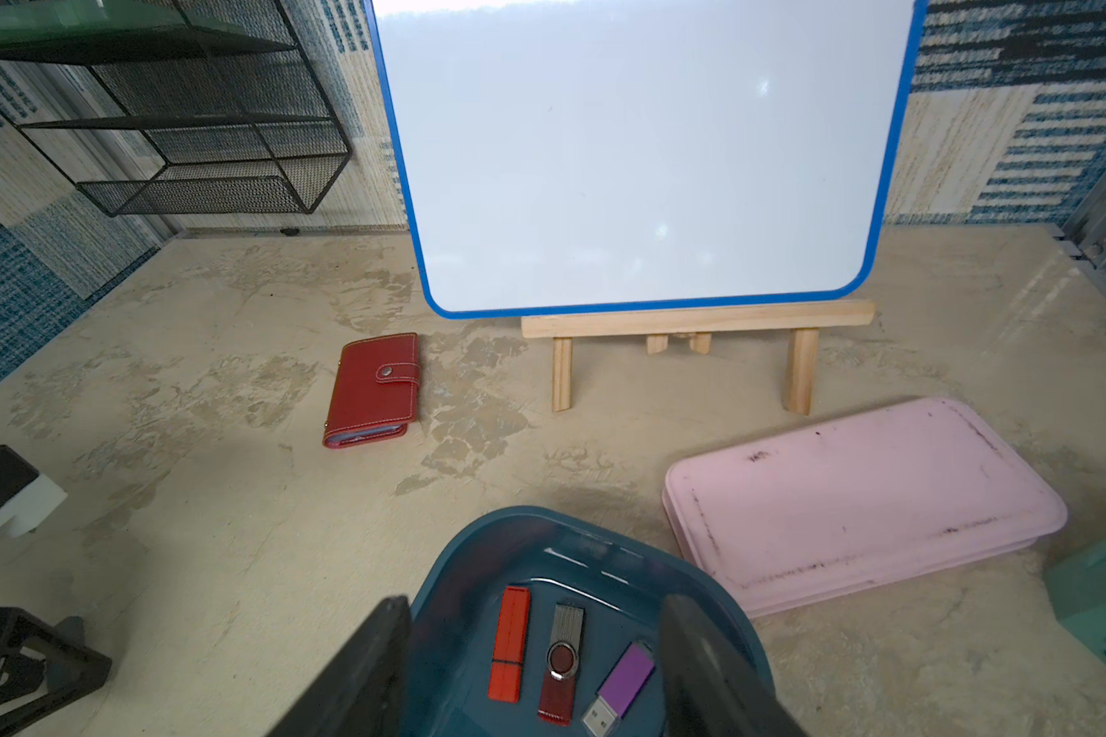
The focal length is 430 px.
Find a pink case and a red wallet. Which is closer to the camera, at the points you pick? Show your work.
Pink case: at (820, 512), depth ~ 25.2 cm
Red wallet: at (373, 403), depth ~ 38.1 cm
Compare the depths: 25.2 < 38.1
Closer: pink case
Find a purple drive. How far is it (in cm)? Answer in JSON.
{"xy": [633, 668], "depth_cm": 23.7}
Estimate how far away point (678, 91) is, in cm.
24.8
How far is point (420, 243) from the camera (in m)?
0.314
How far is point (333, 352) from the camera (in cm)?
46.2
